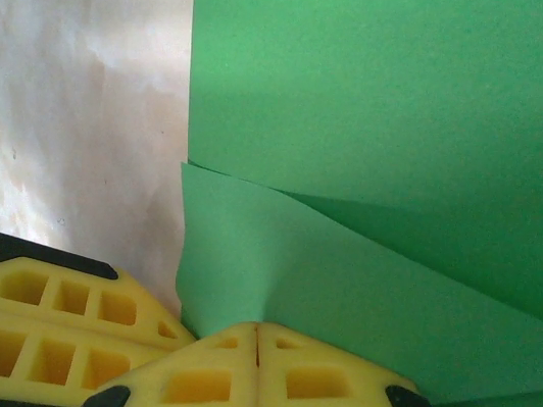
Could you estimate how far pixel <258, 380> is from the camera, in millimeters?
66 mm

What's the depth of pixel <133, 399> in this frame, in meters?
0.061 m

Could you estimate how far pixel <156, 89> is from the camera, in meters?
0.108 m

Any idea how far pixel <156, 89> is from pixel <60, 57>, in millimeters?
62 mm

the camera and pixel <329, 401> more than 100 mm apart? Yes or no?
no

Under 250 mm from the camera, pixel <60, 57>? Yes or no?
yes

